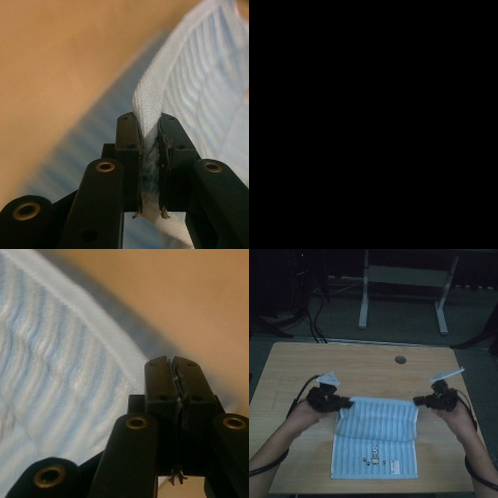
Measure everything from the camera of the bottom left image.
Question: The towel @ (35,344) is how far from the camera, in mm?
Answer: roughly 270mm

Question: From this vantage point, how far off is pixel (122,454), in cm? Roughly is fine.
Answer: roughly 6cm

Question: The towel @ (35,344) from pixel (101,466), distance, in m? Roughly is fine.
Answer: roughly 0.23m

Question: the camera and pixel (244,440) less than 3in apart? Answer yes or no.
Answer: yes

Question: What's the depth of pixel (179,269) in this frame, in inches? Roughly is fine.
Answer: roughly 11in

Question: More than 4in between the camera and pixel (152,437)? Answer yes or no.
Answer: no

